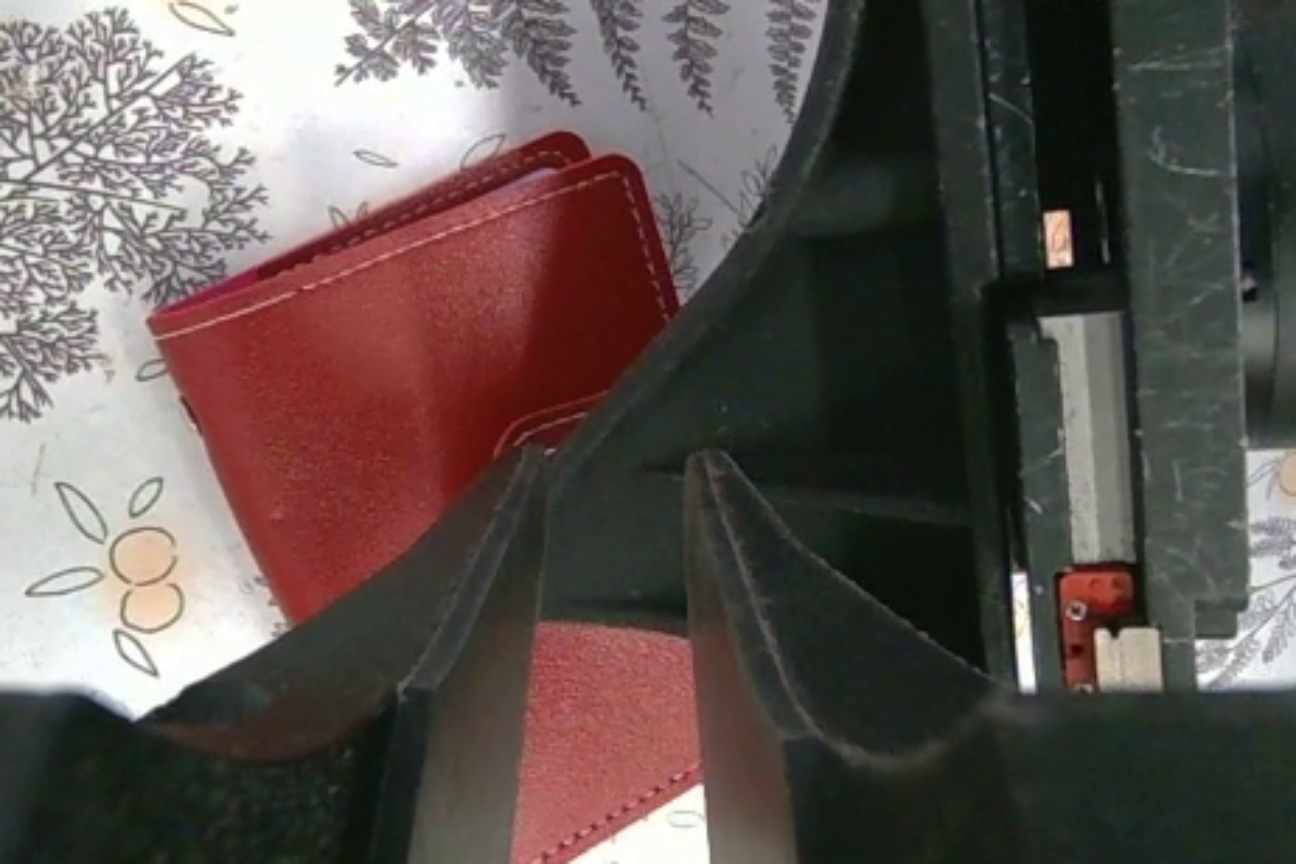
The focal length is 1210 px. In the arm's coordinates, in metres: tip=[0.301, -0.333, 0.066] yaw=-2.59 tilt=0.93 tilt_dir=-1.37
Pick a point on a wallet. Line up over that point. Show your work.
Wallet: at (391, 363)
Where the gripper would land: (563, 452)
Offset right in the image ~ -0.018 m
Offset up in the image ~ 0.011 m
Image right, in the arm's axes = (cos(yaw), sin(yaw)) = (cos(-2.59), sin(-2.59)) = (-0.852, -0.524)
Image up, in the arm's axes = (-sin(yaw), cos(yaw)) = (0.524, -0.852)
Move = offset right * image right + offset up * image up = -0.018 * (-0.852, -0.524) + 0.011 * (0.524, -0.852) = (0.021, 0.000) m
Goal = tip + move = (0.301, -0.333) + (0.021, 0.000) = (0.322, -0.333) m
Distance to move = sqrt(0.021**2 + 0.000**2) = 0.021 m
Lined up to begin with (within 0.02 m)? 0.021 >= 0.02, so no
